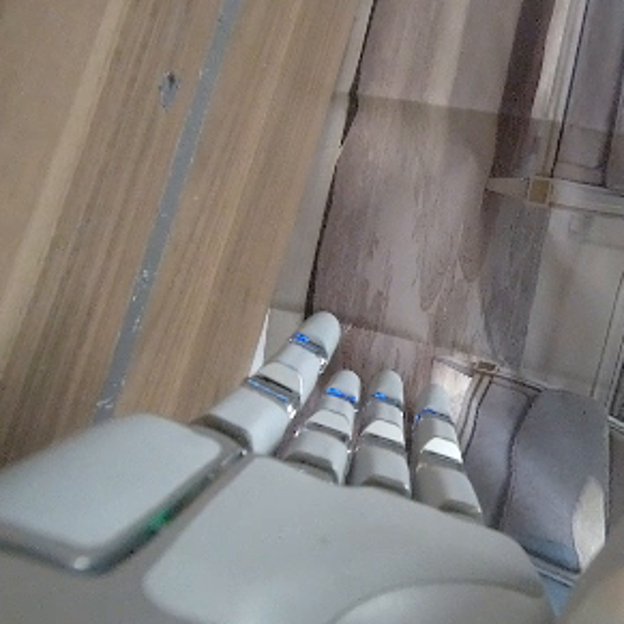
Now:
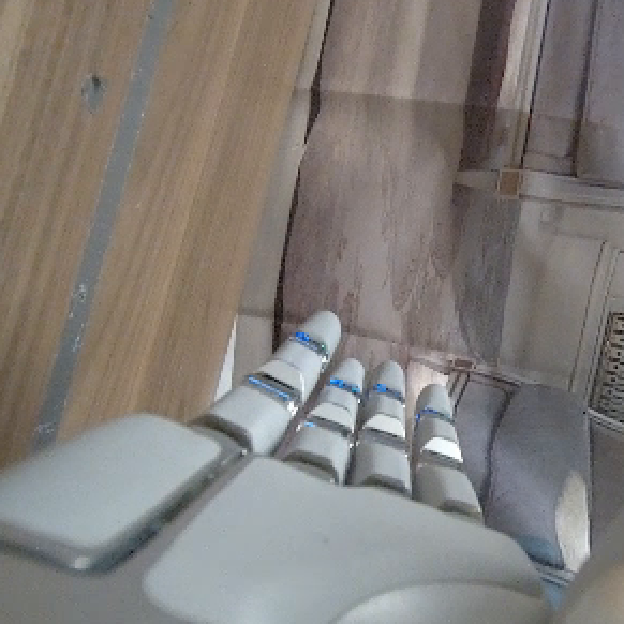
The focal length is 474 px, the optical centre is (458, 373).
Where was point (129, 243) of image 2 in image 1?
[186, 232]
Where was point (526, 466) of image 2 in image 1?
[545, 470]
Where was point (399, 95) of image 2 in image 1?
[435, 102]
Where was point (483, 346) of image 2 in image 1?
[507, 349]
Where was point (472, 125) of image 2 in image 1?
[505, 133]
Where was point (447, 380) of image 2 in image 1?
[470, 381]
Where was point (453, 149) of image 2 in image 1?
[485, 155]
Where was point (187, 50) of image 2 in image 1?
[247, 52]
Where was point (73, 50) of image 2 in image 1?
[156, 49]
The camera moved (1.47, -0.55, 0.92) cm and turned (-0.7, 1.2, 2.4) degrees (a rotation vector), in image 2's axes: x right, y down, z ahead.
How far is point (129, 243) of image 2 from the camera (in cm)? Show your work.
Same point in image 1: (186, 232)
Lens distortion: small, but non-square pixels can throw off triangulation
Depth ≈ 26.1 cm
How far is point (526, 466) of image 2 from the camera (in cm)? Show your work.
Same point in image 1: (545, 470)
Lens distortion: small, but non-square pixels can throw off triangulation
Depth ≈ 51.7 cm
